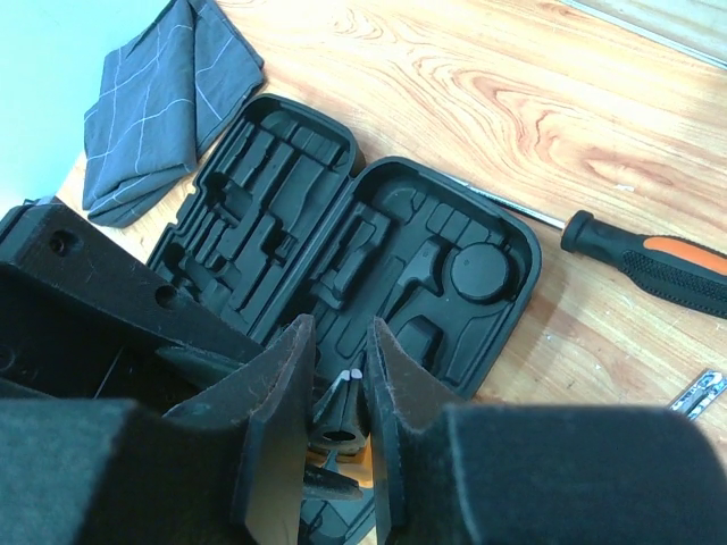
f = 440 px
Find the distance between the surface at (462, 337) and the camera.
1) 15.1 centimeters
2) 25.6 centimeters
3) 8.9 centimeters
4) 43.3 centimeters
2)
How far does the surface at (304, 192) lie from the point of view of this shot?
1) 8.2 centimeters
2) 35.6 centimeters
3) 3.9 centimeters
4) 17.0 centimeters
2)
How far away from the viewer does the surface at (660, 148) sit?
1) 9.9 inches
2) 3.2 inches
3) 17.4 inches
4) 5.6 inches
1)
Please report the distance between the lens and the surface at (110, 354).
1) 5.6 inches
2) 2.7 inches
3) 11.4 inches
1)
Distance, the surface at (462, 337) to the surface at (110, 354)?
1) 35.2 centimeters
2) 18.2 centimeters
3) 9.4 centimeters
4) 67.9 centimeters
2)
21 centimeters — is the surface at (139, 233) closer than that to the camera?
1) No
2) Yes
1)
